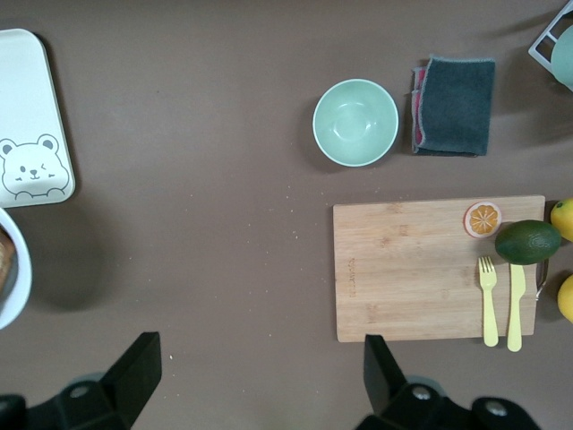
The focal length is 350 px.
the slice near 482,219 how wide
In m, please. Maybe 0.057 m.
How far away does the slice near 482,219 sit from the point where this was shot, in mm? Somewhere near 541 mm.
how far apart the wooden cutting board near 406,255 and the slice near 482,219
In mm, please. The distance is about 128 mm.
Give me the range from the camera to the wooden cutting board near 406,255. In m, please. Estimated at 0.561 m.
